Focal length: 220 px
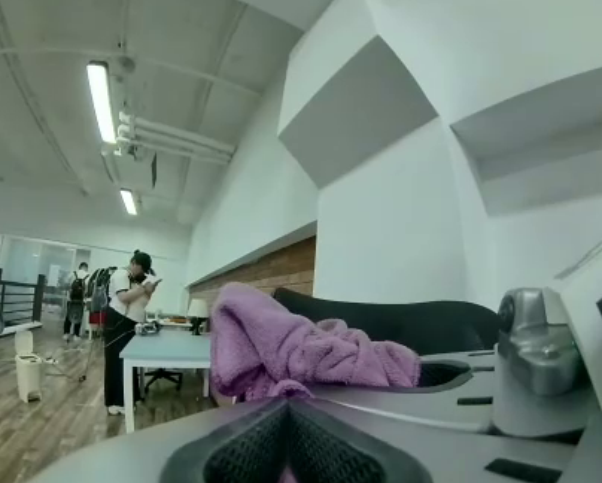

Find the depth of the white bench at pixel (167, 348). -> Around 128 centimetres.
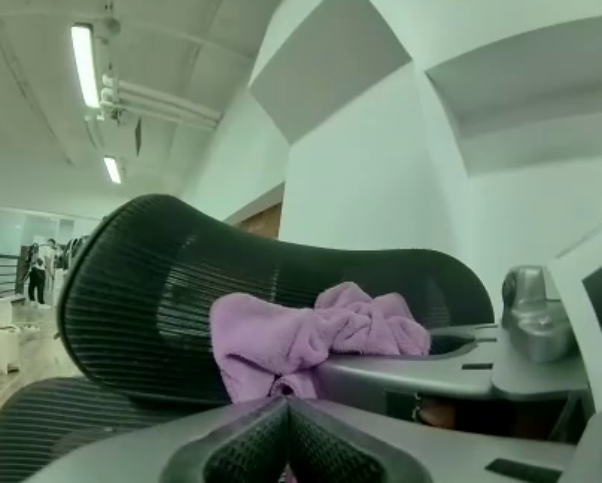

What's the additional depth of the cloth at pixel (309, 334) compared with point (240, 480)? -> Around 6 centimetres.
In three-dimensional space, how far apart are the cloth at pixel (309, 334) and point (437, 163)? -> Around 34 centimetres.
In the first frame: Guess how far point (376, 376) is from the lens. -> Around 10 centimetres.
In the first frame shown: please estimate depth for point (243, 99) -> Around 215 centimetres.
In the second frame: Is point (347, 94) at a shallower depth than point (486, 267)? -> No.
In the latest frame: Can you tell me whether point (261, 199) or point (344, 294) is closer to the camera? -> Point (344, 294).
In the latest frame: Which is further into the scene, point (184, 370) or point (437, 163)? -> Point (437, 163).
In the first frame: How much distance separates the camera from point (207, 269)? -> Around 245 centimetres.
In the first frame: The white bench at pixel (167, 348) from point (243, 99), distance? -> Around 240 centimetres.
